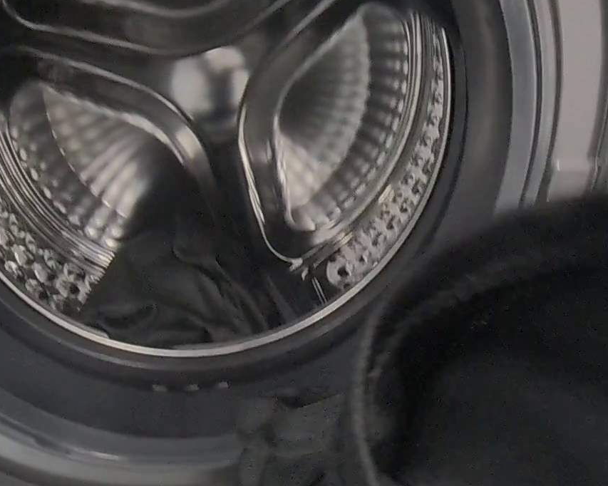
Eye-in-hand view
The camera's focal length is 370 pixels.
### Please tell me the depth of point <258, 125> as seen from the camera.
40.8 cm

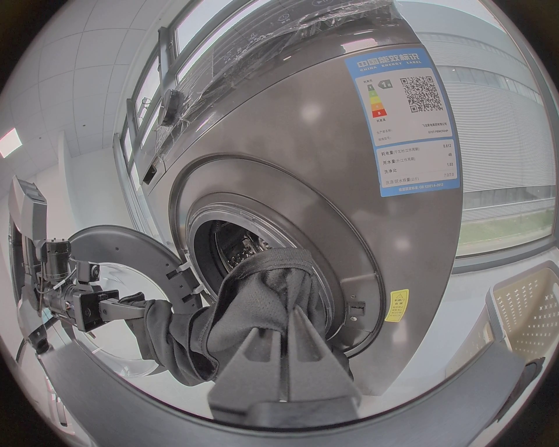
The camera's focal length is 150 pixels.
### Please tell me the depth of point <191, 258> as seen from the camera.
34.4 cm

